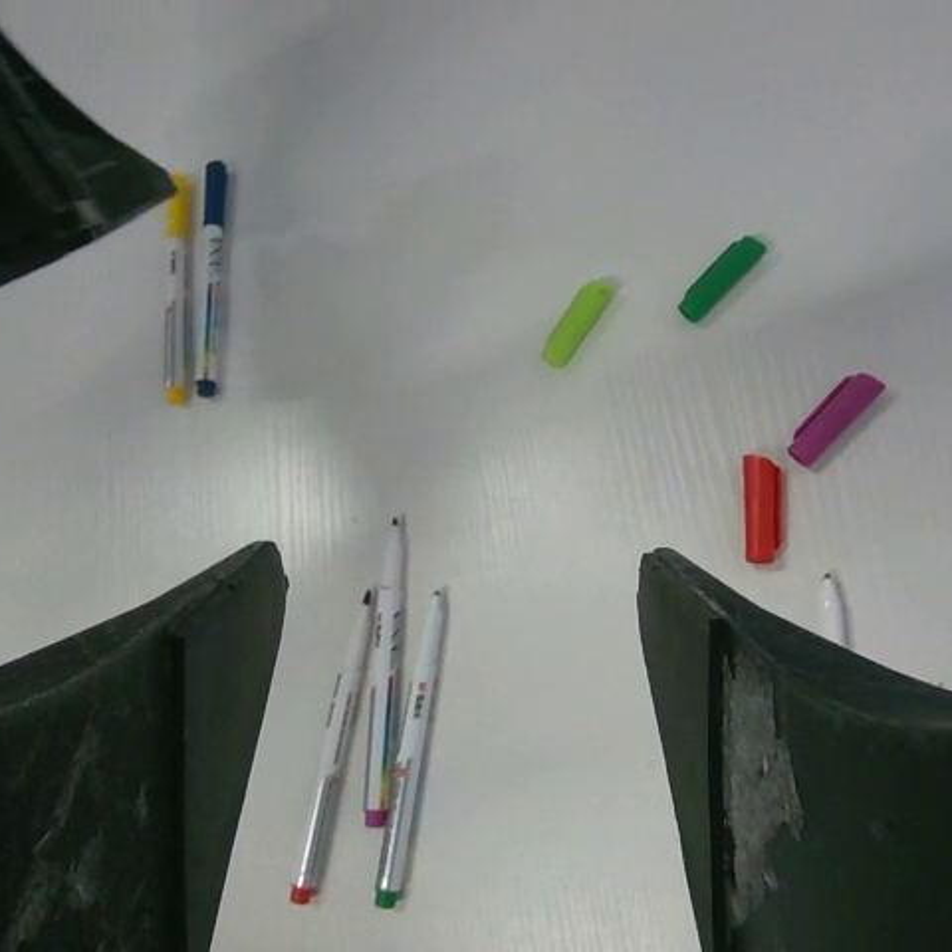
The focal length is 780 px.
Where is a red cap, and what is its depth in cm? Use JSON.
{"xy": [764, 480], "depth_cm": 30.1}
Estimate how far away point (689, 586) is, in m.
0.124
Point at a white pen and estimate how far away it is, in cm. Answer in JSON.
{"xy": [407, 772], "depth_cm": 32.5}
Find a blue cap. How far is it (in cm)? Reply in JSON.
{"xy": [213, 177], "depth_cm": 44.2}
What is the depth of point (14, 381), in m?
0.475
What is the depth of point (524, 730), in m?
0.319
